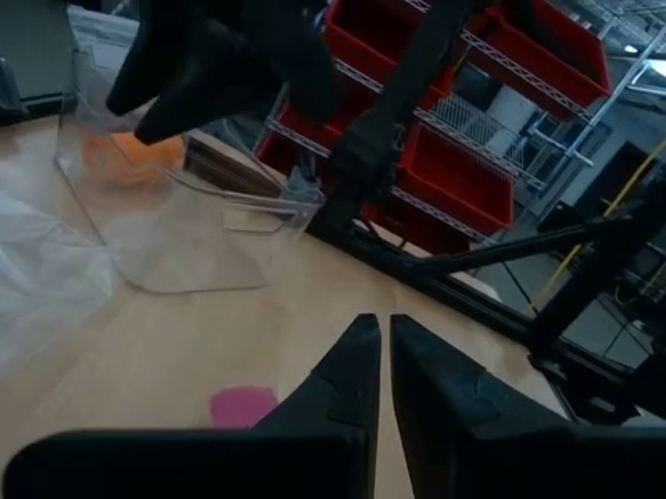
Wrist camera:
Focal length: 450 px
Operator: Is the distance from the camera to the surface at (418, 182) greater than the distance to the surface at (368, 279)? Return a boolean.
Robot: true
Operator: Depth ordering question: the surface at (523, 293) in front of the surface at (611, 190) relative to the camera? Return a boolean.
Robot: true
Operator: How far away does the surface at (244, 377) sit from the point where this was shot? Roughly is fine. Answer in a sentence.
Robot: The camera is 335 mm from the surface at (244, 377).
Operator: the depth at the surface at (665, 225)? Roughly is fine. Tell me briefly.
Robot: 575 mm, roughly.
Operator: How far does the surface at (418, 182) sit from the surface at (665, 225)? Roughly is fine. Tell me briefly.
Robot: 1394 mm or so.
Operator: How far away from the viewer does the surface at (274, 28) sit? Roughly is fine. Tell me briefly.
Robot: Roughly 215 mm.
